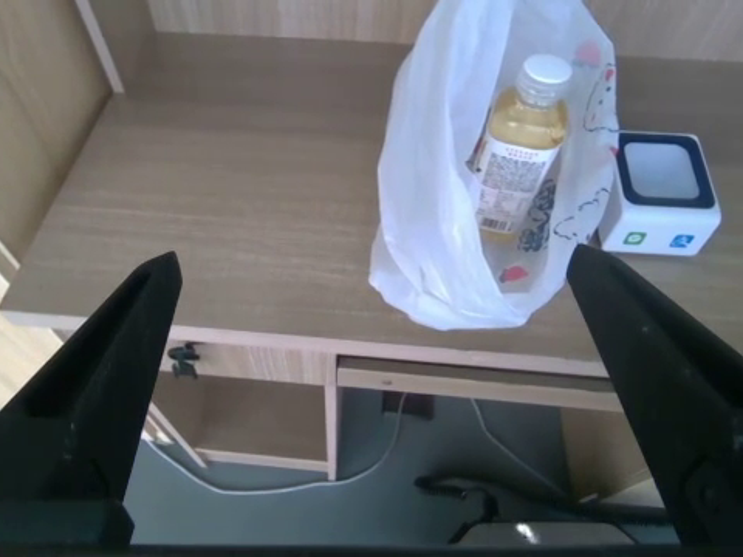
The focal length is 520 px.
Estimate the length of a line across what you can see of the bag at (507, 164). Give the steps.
Physical size ≈ 19.6 cm
Opposite edges: (381, 154), (614, 173)
Size in the image = √((614 - 381)² + (173 - 154)²) = 234 px
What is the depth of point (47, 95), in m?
0.54
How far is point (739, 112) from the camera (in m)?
0.63
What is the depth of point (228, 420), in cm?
98.6
